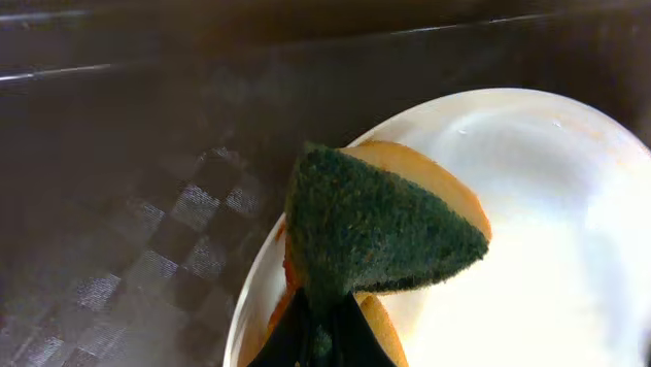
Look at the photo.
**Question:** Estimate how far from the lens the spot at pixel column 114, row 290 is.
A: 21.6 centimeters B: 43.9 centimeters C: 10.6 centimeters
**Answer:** C

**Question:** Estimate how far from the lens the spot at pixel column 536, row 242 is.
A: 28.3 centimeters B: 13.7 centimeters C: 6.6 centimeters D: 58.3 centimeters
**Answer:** B

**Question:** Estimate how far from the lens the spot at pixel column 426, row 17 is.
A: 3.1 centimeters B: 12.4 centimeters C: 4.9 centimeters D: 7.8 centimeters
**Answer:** B

